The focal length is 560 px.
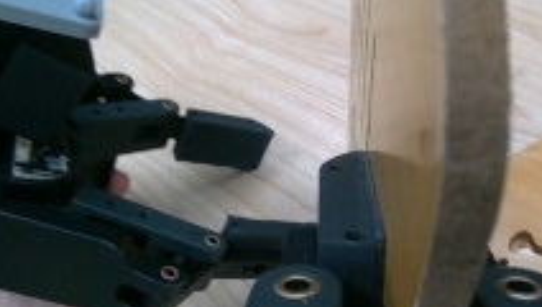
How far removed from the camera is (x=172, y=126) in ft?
0.793

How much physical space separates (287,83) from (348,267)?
22.5 cm

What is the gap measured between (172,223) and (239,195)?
0.254 ft

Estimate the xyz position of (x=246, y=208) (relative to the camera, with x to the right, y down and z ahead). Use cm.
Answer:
(-1.0, 2.5, 25.0)

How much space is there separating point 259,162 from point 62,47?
120 millimetres

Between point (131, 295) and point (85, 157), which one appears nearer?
point (131, 295)

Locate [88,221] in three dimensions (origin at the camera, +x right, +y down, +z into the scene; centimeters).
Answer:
(-5.3, 2.0, 16.9)

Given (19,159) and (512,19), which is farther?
(512,19)

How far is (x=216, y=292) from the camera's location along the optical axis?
8.76 inches

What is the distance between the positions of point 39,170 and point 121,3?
0.898ft

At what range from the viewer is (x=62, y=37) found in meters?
0.159

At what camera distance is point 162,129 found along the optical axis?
240mm

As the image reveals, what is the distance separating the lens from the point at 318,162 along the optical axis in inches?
10.07

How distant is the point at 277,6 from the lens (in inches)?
14.03

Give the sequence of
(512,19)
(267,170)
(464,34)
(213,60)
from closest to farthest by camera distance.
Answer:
1. (464,34)
2. (267,170)
3. (512,19)
4. (213,60)

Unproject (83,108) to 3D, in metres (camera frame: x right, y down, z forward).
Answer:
(-0.069, -0.016, 0.216)

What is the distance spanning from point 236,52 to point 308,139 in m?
0.093

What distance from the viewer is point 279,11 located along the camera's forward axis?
13.88 inches

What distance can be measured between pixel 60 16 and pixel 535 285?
11.8cm

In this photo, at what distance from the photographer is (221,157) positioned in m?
0.255

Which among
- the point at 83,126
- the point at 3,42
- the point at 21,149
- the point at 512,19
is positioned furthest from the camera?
the point at 512,19

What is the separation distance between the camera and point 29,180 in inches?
6.55

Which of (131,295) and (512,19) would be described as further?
(512,19)
